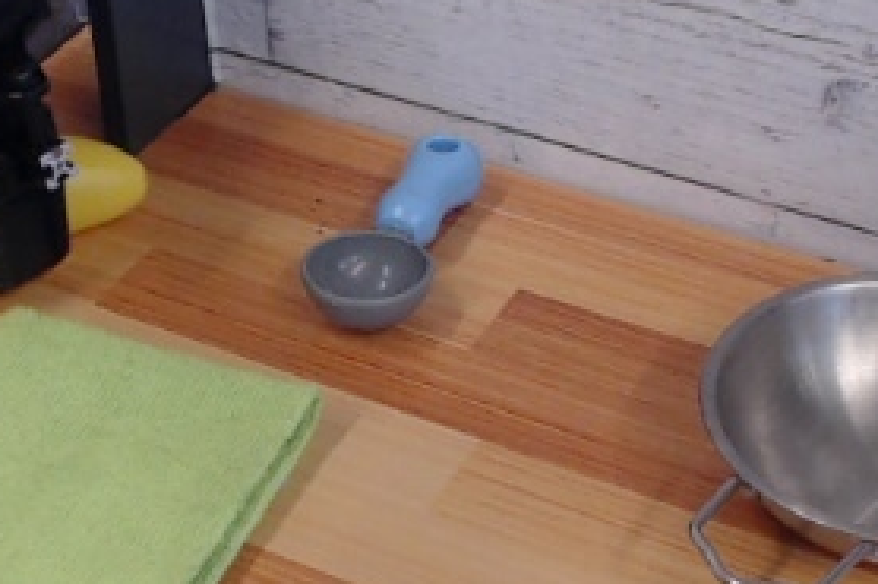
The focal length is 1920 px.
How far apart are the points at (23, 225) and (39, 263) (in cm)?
1.3
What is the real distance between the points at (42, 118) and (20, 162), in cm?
1.4
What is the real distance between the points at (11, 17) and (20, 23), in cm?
0.3
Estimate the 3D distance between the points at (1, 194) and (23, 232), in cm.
2.1
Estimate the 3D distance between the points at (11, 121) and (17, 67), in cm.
1.6
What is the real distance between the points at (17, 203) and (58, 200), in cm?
1.1
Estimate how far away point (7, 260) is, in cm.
52.1
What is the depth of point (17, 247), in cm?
52.8
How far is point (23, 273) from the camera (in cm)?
53.2
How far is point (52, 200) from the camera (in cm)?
53.0
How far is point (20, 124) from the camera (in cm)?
49.4
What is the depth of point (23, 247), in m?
0.53
